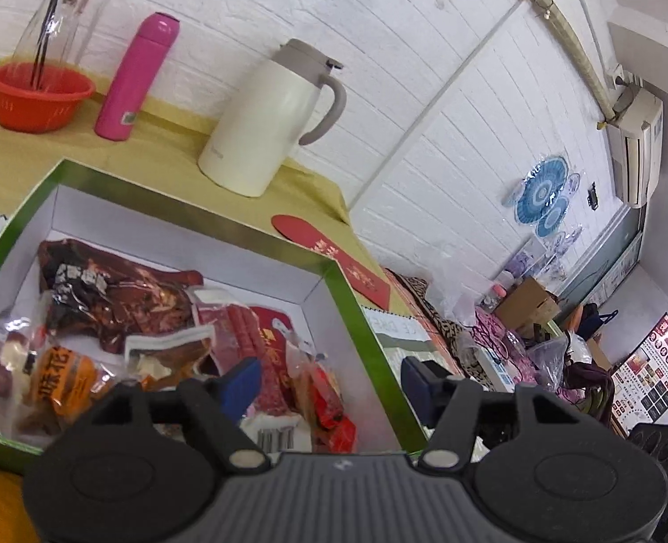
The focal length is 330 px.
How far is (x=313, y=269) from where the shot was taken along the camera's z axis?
0.331m

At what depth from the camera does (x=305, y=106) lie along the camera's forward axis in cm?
45.9

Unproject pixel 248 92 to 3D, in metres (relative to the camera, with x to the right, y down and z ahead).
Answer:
(-0.131, -0.269, 0.435)

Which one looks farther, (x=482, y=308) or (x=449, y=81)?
(x=482, y=308)

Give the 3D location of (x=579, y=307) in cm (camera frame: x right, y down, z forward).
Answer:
(208.2, 28.8, 223.2)

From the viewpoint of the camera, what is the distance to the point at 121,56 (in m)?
0.362

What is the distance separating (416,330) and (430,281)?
55.6 cm

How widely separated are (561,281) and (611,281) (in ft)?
4.731

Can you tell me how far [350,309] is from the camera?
0.980ft

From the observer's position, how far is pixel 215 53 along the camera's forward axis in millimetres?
433

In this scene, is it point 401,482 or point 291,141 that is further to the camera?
point 291,141

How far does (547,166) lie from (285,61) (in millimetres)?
989

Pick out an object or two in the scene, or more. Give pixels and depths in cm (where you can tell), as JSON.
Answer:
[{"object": "pink bottle", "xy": [136, 75], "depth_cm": 33.8}, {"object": "red bowl", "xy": [37, 93]}, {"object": "cream thermos jug", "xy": [269, 124], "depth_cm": 45.1}, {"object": "orange packet", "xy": [70, 385], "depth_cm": 10.9}, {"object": "green box", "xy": [362, 325], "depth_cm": 28.1}, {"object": "red snack packet", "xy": [330, 413], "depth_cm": 19.8}]

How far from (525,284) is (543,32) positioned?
108.9cm

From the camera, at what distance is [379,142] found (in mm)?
680

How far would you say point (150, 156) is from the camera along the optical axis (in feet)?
1.359

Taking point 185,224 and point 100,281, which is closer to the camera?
point 100,281

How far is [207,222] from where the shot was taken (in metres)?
0.259
